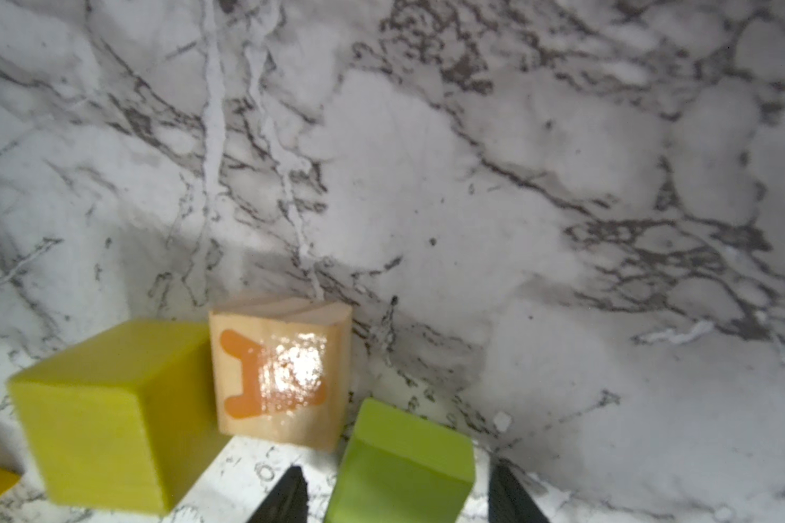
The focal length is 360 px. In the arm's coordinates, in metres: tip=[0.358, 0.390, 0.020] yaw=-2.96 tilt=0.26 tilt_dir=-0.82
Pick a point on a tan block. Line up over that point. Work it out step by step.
Tan block: pixel (280, 341)
Spot straight below the gripper: (394, 490)
Offset right in the image ≈ -0.023 m
Offset up in the image ≈ 0.042 m
Image right, in the arm's axes = (cos(yaw), sin(yaw)) = (cos(-2.96), sin(-2.96)) = (-0.984, -0.181)
Image up, in the arm's axes = (-sin(yaw), cos(yaw)) = (0.181, -0.984)
Move = offset right * image right + offset up * image up = -0.023 * (-0.984, -0.181) + 0.042 * (0.181, -0.984) = (0.030, -0.037) m
Goal = tip + move = (0.358, 0.390) + (0.030, -0.037) = (0.388, 0.353) m
Length of the move = sqrt(0.030^2 + (-0.037)^2) = 0.048 m
Lined up before the move (within 0.02 m)? 0.048 >= 0.02, so no
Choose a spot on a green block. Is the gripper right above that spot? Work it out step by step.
Green block: pixel (407, 471)
Spot straight below the gripper: (394, 490)
Offset right in the image ≈ 0.004 m
Offset up in the image ≈ 0.013 m
Image right, in the arm's axes = (cos(yaw), sin(yaw)) = (cos(-2.96), sin(-2.96)) = (-0.984, -0.181)
Image up, in the arm's axes = (-sin(yaw), cos(yaw)) = (0.181, -0.984)
Move = offset right * image right + offset up * image up = 0.004 * (-0.984, -0.181) + 0.013 * (0.181, -0.984) = (-0.002, -0.014) m
Goal = tip + move = (0.358, 0.390) + (-0.002, -0.014) = (0.356, 0.376) m
Length of the move = sqrt((-0.002)^2 + (-0.014)^2) = 0.014 m
Lined up (within 0.02 m)? 0.014 < 0.02, so yes
